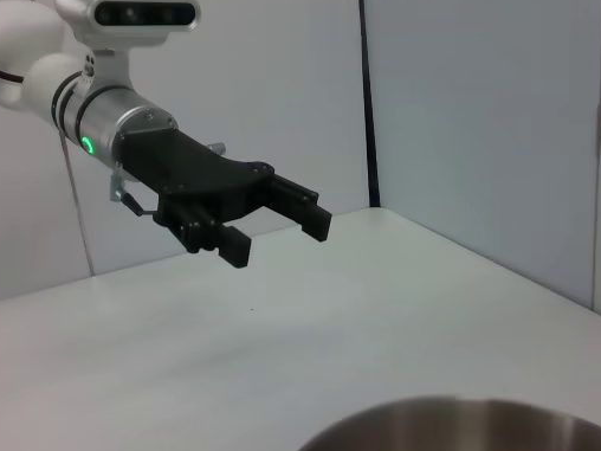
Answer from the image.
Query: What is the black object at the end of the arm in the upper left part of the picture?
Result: It is a two-fingered robot gripper.
Query: Estimate the camera's range to the spot located at x=482, y=449. No need to be exact. Say it as you would aloud.
Result: forty-four centimetres
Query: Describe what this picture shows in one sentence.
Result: A robot arm with a black two-fingered gripper and a camera mounted on it reaches over a white surface enclosed by pale panels, with a blurry dark rounded shape in the foreground.
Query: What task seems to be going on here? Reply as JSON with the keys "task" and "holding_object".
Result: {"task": "none clear; a robot arm is held above an empty stretch of table", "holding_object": false}
Query: How far does the surface at x=241, y=110 lie from the point of view of this shot? No need to be exact. Say it as you would aloud.
Result: ninety-three centimetres
Query: What's the z-distance of the surface at x=11, y=121 from the camera? No need to be exact. Say it as you would aloud.
Result: eighty-three centimetres
Query: Next, the distance between the spot located at x=482, y=449 and the surface at x=302, y=161. No need to be exact. Say it as you would aloud.
Result: sixty-one centimetres
